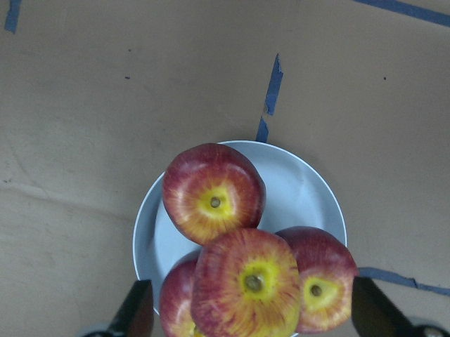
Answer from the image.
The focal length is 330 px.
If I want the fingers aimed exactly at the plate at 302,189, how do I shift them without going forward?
5.3 cm right, 2.7 cm up.
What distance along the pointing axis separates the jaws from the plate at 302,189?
12.9 cm.
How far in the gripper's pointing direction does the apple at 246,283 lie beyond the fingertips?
1.4 cm.
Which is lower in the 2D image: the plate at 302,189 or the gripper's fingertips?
The gripper's fingertips.
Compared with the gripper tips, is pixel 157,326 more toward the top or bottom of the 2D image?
Bottom.
